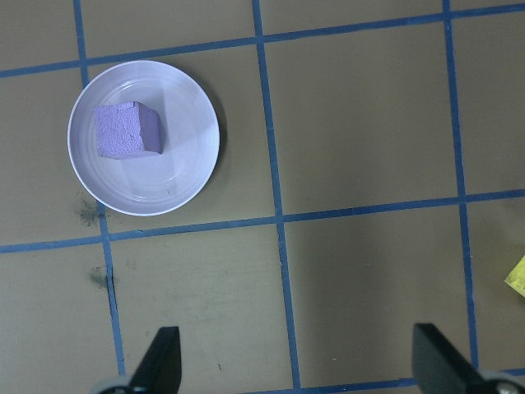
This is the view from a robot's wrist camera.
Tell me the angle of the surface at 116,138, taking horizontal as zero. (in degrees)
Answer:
1 deg
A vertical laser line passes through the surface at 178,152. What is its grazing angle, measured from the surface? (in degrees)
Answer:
88 deg
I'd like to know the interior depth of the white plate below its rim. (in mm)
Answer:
22 millimeters
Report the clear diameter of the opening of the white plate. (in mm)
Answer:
189 millimeters
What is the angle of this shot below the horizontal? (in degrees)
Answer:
86 deg
